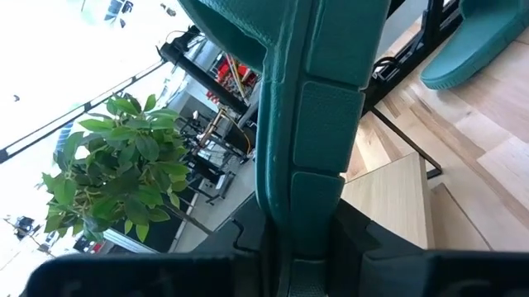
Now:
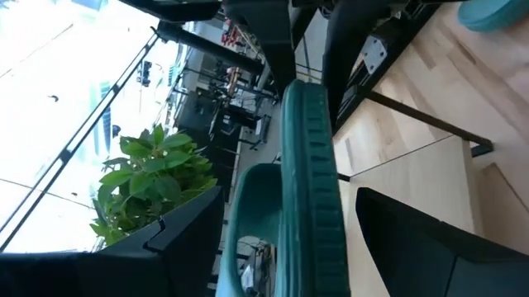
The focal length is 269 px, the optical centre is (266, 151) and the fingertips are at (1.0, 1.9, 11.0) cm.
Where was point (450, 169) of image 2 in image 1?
[408, 179]
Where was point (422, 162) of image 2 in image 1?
[385, 178]
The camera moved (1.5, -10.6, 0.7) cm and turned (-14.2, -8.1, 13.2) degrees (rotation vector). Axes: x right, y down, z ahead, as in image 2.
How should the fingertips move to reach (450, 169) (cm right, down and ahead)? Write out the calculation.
In image 1: (408, 179)
Lens distortion: small
Corrected for the turn = (408, 179) rotated by (14.2, 8.1, -13.2) degrees = (459, 70)
Parallax in y = 70 − 169 = -99 px
Pixels from centre = 70 − 151 = -81 px
Depth = (focal length × move down − pixels from centre × move ahead) ÷ parallax = (269 × (-10.6) − (-81) × 0.7) ÷ (-99) = (-2851.4 − (-56.7)) ÷ (-99) = -2794.7 ÷ (-99) = 28.2 cm
Right of the camera ≈ 19.5 cm
Down from the camera ≈ 2.0 cm
From the fingertips = (right, down, depth) − fingertips = (19.5, 2.0, 28.2) − (1.0, 1.9, 11.0) = (18.5, 0.1, 17.2) cm
Between the fingers? no
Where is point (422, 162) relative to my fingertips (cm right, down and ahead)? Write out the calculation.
In image 1: (385, 178)
Lens distortion: small
Corrected for the turn = (385, 178) rotated by (14.2, 8.1, -13.2) degrees = (432, 75)
Parallax in y = 75 − 162 = -87 px
Pixels from centre = 75 − 151 = -76 px
Depth = (focal length × move down − pixels from centre × move ahead) ÷ parallax = (269 × (-10.6) − (-76) × 0.7) ÷ (-87) = (-2851.4 − (-53.2)) ÷ (-87) = -2798.2 ÷ (-87) = 32.2 cm
Right of the camera ≈ 18.9 cm
Down from the camera ≈ 1.4 cm
From the fingertips = (right, down, depth) − fingertips = (18.9, 1.4, 32.2) − (1.0, 1.9, 11.0) = (17.9, -0.5, 21.2) cm
Between the fingers? no
